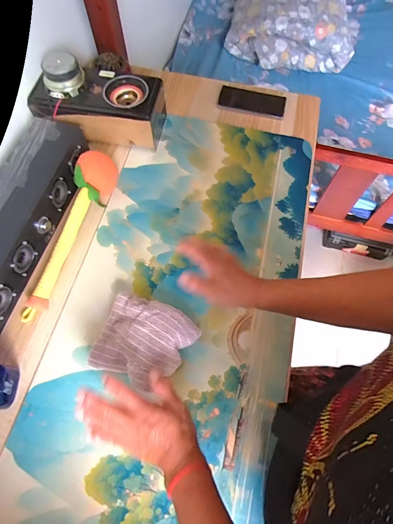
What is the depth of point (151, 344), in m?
0.47
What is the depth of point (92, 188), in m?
0.53
